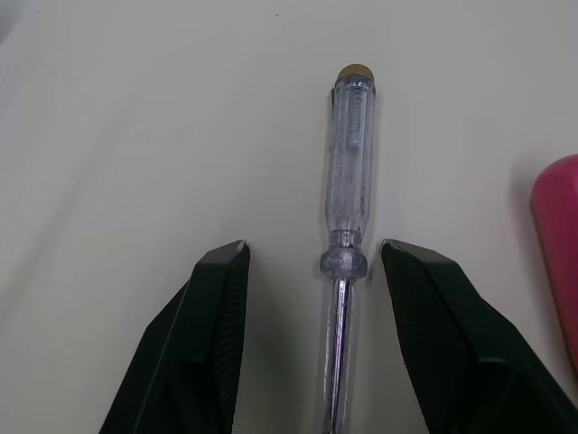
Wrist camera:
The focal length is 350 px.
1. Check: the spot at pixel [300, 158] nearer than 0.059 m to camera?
no
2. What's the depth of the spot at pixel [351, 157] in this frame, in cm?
Its depth is about 9.9 cm.
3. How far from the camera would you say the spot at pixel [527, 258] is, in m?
Looks like 0.098 m.
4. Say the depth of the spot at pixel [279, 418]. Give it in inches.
Roughly 3.4 in from the viewpoint.
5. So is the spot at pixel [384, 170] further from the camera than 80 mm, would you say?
yes
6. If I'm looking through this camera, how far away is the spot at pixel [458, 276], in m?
Around 0.071 m.
